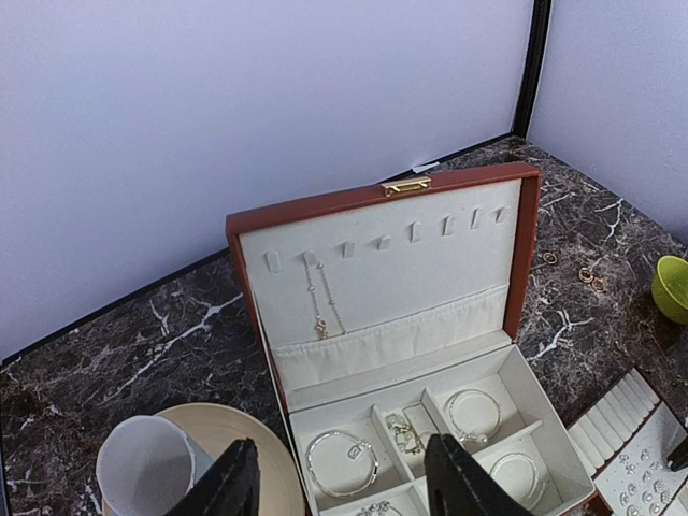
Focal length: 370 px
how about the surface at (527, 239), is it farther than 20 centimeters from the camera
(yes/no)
Yes.

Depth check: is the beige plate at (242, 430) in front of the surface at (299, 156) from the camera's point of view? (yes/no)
Yes.

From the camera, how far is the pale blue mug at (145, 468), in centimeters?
That's 24.2 centimeters.

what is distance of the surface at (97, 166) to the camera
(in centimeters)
36.4 centimeters, roughly.

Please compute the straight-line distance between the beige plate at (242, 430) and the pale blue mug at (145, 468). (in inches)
My estimate is 4.1 inches.

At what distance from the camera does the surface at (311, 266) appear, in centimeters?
Estimated at 25.4 centimeters.

